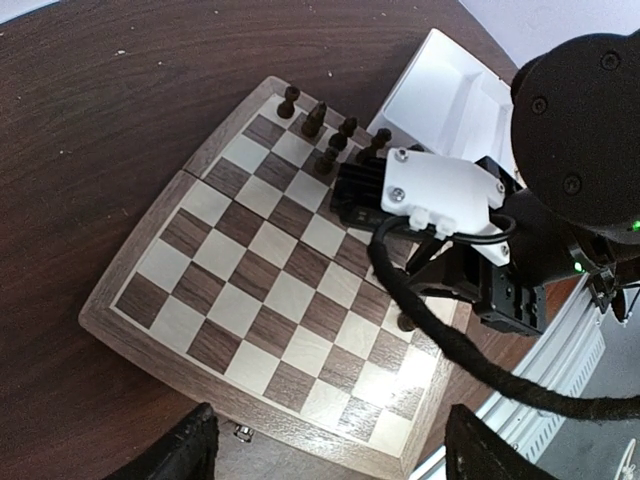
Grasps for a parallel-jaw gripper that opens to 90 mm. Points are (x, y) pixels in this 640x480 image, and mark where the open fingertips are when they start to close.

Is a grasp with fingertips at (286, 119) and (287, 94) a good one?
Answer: Yes

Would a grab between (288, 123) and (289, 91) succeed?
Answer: Yes

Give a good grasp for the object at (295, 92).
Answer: [[271, 98], [302, 115]]

